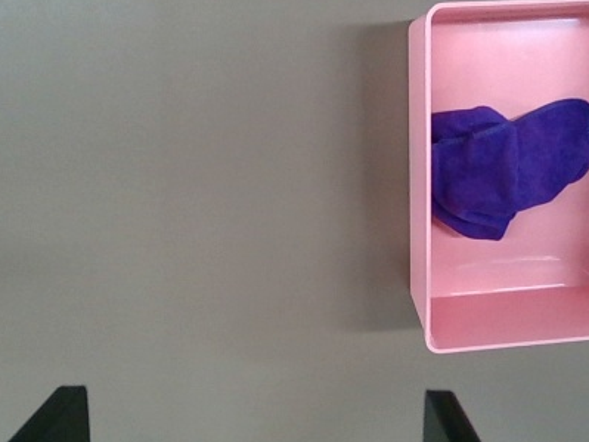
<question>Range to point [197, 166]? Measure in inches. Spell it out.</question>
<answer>twenty-three inches</answer>
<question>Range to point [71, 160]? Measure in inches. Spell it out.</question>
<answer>twenty-three inches</answer>
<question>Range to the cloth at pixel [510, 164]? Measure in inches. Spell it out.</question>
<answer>twenty-two inches</answer>
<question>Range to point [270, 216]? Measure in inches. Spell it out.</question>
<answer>twenty-four inches</answer>
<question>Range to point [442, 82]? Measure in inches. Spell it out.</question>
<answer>twenty-three inches</answer>
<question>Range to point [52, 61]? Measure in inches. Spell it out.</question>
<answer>twenty-two inches</answer>
